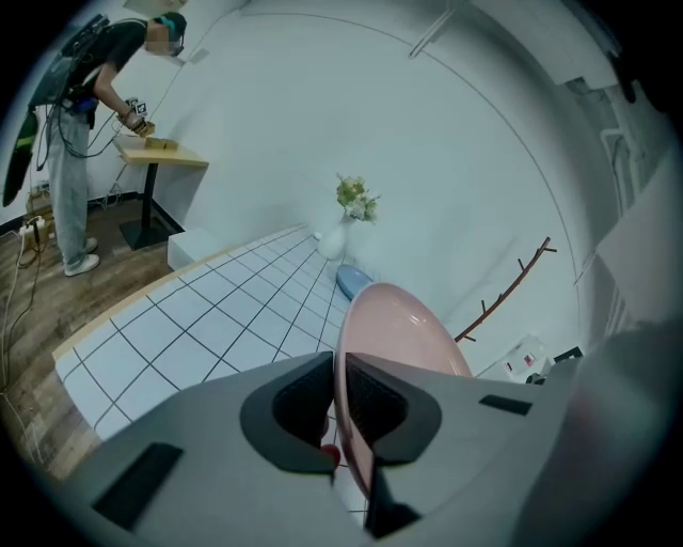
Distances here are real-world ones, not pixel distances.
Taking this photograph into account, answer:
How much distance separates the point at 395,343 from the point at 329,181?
89.2cm

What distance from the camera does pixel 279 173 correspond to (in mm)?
836

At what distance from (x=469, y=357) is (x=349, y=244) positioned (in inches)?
60.74

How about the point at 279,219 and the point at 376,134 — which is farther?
the point at 279,219

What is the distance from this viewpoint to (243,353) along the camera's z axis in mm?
205

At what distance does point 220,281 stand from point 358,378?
1.004 ft

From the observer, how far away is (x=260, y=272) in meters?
0.363

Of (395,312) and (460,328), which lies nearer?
(395,312)

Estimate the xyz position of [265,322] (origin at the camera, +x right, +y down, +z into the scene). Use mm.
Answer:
(-132, 90, 271)

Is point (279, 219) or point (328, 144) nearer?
point (328, 144)

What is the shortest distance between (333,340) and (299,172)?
0.897 meters

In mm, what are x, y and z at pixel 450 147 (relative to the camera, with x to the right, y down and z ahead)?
(631, -695, 647)

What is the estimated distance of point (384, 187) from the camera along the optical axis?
2.614 feet

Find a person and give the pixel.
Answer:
[80,161]

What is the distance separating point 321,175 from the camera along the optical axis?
816mm

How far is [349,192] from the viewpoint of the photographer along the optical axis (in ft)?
1.755

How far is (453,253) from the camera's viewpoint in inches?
34.35

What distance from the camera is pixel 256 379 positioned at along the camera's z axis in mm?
66
